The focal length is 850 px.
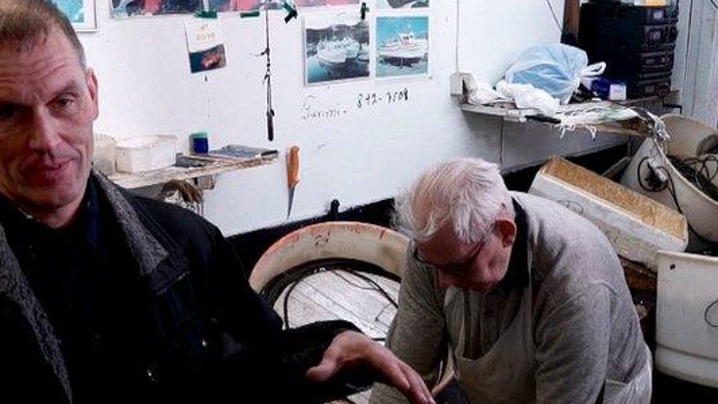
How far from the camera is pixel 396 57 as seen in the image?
3425 millimetres

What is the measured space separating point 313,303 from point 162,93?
81 cm

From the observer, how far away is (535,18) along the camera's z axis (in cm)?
410

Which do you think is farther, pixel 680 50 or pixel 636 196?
pixel 680 50

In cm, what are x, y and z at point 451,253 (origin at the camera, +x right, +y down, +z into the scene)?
(20, 11, 184)

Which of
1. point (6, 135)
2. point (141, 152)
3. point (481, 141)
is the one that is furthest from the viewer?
point (481, 141)

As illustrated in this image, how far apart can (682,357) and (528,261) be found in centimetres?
140

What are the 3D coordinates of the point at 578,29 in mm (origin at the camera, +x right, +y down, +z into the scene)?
(1099, -860, 4304)

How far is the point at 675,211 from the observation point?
11.6ft

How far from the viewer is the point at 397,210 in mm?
2136

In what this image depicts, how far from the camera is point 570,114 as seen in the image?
3.73 metres

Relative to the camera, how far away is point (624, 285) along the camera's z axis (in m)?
2.14

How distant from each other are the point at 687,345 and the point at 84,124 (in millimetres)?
2380

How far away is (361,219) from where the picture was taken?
3.47 m

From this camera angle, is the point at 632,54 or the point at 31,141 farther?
the point at 632,54

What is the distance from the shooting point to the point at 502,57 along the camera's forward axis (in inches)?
156

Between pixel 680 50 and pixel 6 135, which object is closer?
pixel 6 135

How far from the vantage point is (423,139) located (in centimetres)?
363

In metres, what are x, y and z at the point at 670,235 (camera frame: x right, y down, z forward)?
(1.18, 0.13, 3.19)

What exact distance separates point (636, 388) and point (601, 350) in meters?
0.46

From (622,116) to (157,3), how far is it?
6.91ft

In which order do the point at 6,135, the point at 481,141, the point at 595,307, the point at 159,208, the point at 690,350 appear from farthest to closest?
the point at 481,141 > the point at 690,350 > the point at 595,307 > the point at 159,208 > the point at 6,135

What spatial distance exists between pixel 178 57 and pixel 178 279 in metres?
1.49
